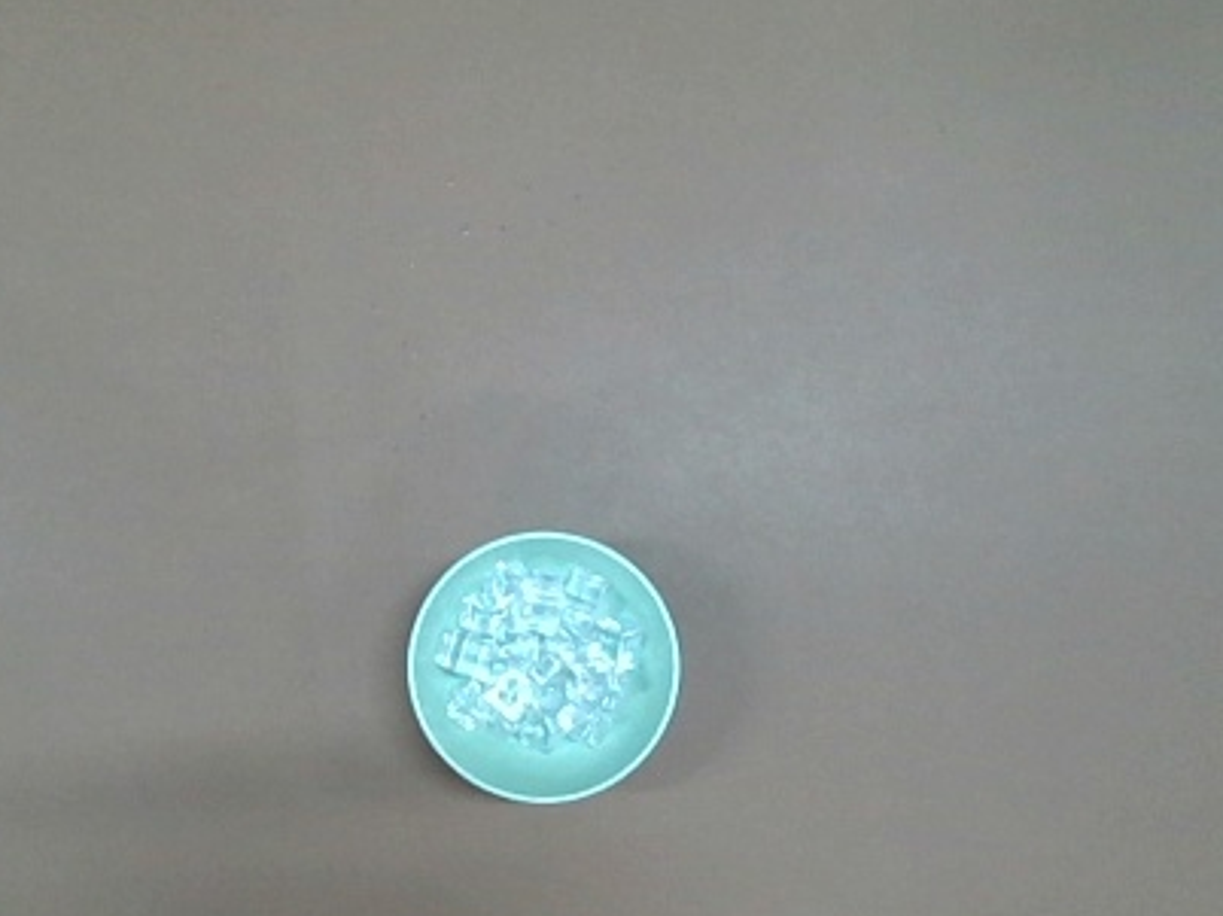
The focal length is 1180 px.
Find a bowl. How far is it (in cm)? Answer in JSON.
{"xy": [436, 741], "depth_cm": 59.4}
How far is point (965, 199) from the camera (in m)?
0.622
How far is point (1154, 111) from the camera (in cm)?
61.9
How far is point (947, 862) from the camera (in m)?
0.638
